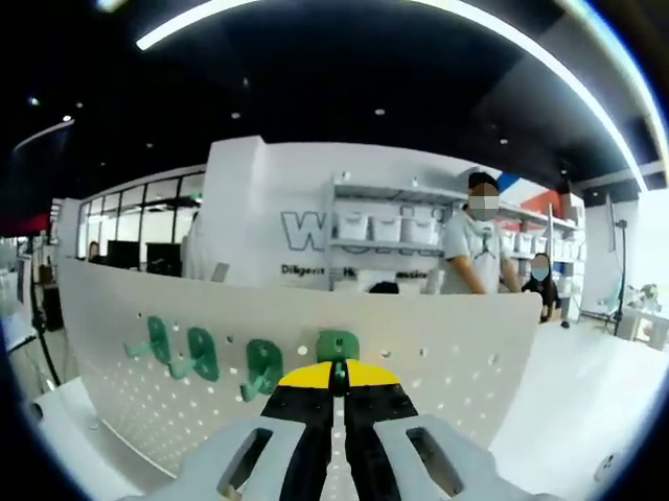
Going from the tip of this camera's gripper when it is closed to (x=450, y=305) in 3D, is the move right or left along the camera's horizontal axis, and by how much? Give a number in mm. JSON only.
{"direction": "right", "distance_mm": 61}

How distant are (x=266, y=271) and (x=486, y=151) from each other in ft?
10.781

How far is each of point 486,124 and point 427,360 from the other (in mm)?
2755

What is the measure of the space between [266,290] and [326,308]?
3.9 cm

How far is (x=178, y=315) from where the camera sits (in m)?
0.132

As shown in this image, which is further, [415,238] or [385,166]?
[385,166]

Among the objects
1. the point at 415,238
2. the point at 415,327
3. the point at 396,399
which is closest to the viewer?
the point at 396,399

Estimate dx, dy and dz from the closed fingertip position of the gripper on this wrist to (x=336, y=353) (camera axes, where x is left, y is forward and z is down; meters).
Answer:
(0.013, -0.006, 0.000)

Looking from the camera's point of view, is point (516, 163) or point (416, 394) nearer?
point (416, 394)

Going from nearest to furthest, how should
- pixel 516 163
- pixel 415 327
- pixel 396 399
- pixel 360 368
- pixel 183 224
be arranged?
pixel 396 399, pixel 360 368, pixel 415 327, pixel 516 163, pixel 183 224

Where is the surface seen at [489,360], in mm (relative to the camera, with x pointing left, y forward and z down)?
(-117, 128, 79)

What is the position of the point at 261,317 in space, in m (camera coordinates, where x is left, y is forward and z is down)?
(0.048, 0.130, 0.037)

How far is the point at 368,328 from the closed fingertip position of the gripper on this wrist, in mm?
15

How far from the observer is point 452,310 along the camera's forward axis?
129 mm

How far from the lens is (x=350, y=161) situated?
257.1 centimetres

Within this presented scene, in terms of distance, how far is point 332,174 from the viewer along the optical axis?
200.2 centimetres

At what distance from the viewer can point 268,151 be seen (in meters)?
2.583

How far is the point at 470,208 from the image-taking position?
1147 mm

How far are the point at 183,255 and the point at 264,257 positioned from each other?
1.052 metres

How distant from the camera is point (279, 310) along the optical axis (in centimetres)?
13.0

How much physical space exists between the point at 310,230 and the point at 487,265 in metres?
1.974

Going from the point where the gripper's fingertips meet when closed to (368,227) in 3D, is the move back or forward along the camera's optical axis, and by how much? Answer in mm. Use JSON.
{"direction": "forward", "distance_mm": 1920}

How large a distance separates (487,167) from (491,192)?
224.3 cm

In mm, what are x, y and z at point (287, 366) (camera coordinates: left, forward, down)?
(33, 131, 71)

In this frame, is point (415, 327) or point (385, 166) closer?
point (415, 327)

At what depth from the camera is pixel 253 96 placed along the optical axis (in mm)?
1671

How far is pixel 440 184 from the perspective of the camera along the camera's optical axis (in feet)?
8.401
